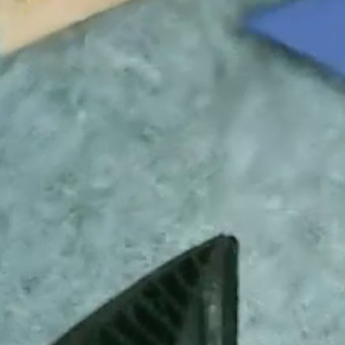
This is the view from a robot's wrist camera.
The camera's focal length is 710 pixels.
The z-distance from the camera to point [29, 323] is 19.4 centimeters.
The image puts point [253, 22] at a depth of 16.9 centimeters.
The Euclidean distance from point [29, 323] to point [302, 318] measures 7.1 centimeters.
